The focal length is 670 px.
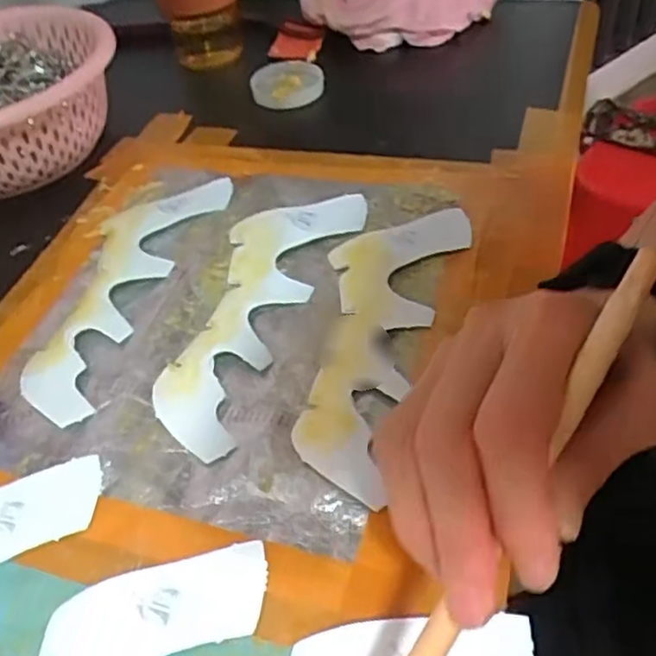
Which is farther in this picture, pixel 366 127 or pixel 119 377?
pixel 366 127

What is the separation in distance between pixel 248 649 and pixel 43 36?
1.717 feet

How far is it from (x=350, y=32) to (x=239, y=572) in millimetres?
449

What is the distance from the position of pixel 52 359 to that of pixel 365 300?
188 millimetres

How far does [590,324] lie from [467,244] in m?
0.24

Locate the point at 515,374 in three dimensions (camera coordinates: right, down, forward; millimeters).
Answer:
(56, 14, 200)

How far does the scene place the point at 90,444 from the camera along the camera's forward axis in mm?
357

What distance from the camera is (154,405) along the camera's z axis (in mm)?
369

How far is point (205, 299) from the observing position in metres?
0.42

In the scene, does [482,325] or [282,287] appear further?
[282,287]

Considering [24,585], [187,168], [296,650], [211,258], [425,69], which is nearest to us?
[296,650]

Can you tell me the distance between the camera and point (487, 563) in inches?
7.39

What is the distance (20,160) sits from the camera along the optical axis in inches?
19.59

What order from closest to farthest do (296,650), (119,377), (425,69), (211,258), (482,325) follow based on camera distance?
(482,325) < (296,650) < (119,377) < (211,258) < (425,69)

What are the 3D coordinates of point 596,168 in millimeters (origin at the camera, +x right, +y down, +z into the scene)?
(293, -174, 734)

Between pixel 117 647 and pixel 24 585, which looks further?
pixel 24 585

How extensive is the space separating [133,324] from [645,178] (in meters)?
0.60

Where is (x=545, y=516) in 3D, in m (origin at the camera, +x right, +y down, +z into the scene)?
(0.061, 0.052, 0.187)

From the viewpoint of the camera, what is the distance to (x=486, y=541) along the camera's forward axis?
0.615 ft

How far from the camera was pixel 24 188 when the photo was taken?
0.52 meters

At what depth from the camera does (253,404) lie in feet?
1.21

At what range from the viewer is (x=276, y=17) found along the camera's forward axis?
0.61 m

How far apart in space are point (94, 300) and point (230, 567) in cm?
20.6
